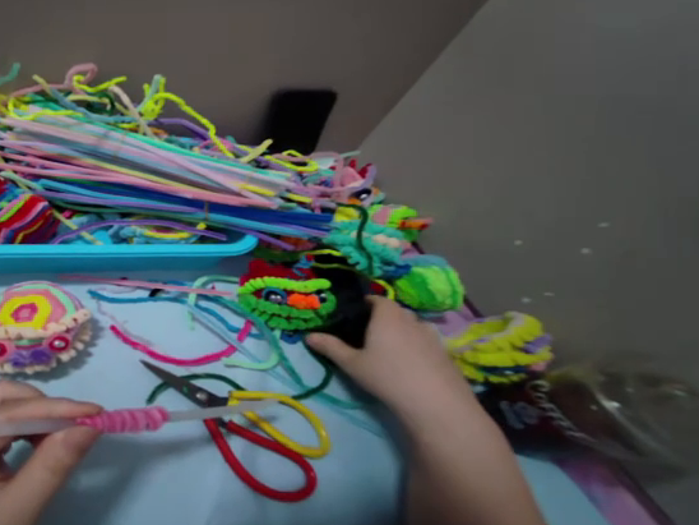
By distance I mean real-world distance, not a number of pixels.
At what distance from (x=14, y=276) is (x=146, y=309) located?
137mm

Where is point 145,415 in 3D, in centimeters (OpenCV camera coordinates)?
(-10.0, 11.0, 20.2)

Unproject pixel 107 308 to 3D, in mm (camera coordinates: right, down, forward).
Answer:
(-207, 64, 331)

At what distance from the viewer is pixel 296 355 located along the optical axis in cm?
41.3

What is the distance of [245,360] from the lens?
0.37 meters

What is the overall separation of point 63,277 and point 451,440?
327 millimetres

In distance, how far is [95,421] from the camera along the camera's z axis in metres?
0.18

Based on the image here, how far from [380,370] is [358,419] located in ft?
0.27

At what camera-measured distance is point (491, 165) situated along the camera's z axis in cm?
58.9

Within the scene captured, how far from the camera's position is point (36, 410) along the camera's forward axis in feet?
0.51

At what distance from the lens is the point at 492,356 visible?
465 mm

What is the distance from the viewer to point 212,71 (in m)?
1.04

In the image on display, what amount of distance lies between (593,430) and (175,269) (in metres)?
0.33

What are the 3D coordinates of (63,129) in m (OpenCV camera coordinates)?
(-0.260, -0.176, 0.316)

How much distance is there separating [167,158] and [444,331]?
1.238 feet

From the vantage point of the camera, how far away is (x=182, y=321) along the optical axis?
36.5cm

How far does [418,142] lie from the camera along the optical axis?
0.59 metres

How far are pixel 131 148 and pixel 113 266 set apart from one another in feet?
0.53
